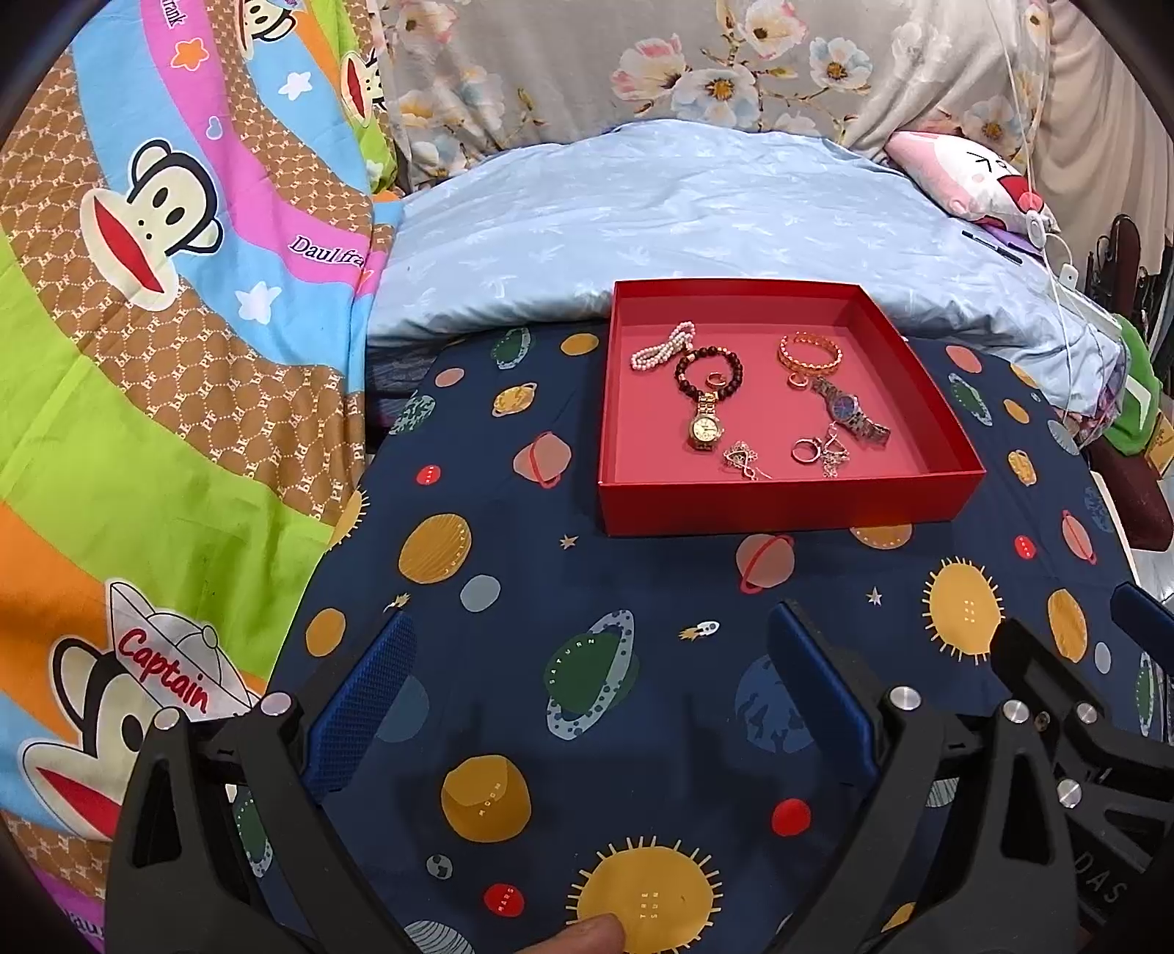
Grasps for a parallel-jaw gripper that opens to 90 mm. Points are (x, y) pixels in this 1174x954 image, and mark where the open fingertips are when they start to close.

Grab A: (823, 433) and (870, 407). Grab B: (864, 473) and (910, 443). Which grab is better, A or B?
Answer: A

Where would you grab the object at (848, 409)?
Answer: [[826, 434], [861, 398]]

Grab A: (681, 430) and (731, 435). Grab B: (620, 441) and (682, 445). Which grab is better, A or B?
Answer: A

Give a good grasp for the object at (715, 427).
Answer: [[675, 434], [736, 440]]

